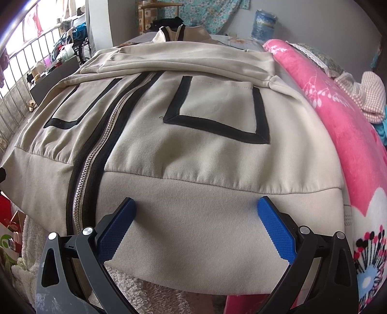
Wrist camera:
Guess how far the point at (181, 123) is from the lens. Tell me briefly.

I'd estimate 142 mm.

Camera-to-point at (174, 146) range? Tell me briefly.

Around 127 mm.

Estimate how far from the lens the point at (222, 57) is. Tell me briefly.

That's 237 mm.

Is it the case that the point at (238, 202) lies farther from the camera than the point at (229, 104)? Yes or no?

no

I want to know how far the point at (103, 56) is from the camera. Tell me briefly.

About 260 mm from the camera.

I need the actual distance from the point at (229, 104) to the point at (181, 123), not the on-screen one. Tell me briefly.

Somewhere around 67 mm.

